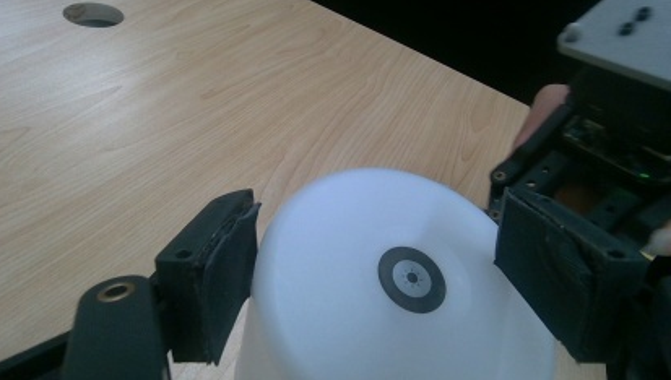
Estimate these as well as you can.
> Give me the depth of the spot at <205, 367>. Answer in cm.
about 17.3 cm
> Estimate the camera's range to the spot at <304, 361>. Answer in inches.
about 2.8 in
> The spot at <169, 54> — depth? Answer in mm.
about 332 mm
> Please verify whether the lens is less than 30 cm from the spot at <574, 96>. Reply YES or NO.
YES
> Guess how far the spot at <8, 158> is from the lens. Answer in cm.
about 22.0 cm
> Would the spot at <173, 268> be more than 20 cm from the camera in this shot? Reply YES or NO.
NO
